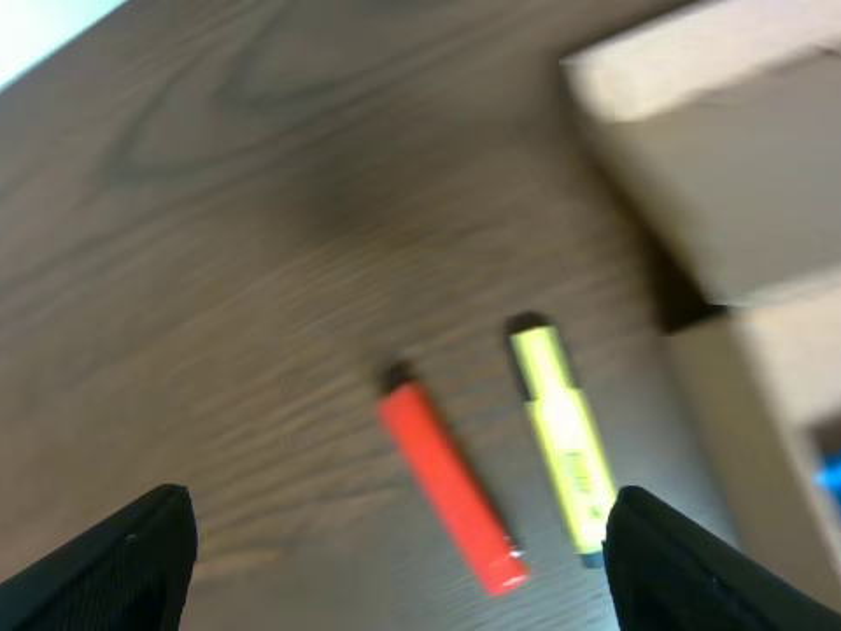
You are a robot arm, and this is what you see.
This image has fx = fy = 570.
<question>Width of the red marker at (444, 475) greater than 1 cm?</question>
<answer>yes</answer>
<question>The red marker at (444, 475) — how long is it? Reply in plain English.</question>
<answer>Somewhere around 11.7 cm.</answer>
<question>Give the depth of the yellow highlighter at (559, 412) relative to the camera. Reply in plain English.</question>
<answer>That's 27.3 cm.</answer>
